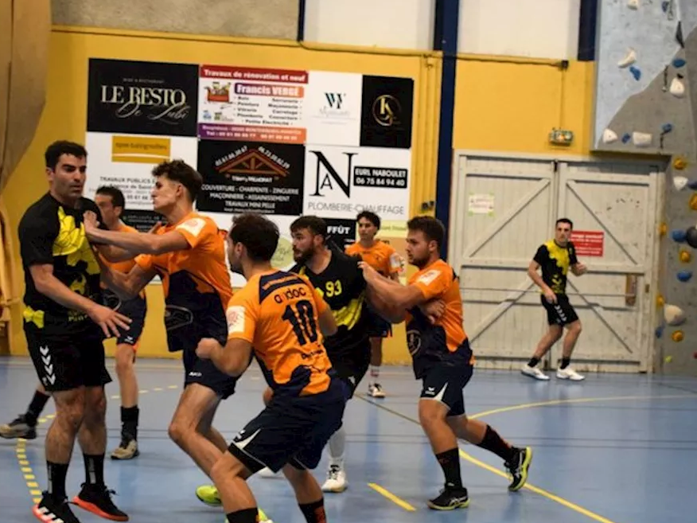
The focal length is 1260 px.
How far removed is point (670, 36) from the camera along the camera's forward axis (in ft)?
59.8

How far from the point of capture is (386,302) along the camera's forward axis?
7.94m

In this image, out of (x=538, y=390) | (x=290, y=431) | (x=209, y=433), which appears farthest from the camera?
(x=538, y=390)

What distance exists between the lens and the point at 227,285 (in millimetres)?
7540

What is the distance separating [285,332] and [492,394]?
9.11 meters

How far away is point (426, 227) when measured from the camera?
8228mm

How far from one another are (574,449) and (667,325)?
827cm

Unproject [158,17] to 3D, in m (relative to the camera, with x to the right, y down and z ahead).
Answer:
(-2.62, -3.38, 17.55)

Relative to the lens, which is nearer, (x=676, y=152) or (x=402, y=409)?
(x=402, y=409)

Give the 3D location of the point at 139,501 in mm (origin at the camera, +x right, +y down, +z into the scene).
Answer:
(-1307, 1499, 7926)

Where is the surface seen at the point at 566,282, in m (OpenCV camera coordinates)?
(3.02, 0.29, 17.42)

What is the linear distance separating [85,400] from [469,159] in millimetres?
11733

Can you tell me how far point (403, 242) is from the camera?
18.0 m

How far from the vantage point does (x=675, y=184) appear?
18.5 m

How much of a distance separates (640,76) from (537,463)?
9.62 metres

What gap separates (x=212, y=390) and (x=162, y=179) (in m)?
1.30

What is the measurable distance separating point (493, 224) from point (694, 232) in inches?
118

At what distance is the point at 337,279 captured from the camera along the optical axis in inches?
314

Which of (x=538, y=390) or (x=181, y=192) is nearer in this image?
(x=181, y=192)

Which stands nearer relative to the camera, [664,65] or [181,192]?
[181,192]

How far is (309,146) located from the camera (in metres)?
17.7

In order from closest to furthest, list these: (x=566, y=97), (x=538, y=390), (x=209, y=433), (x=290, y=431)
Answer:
(x=290, y=431)
(x=209, y=433)
(x=538, y=390)
(x=566, y=97)

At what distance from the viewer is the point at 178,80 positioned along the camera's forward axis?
1746cm
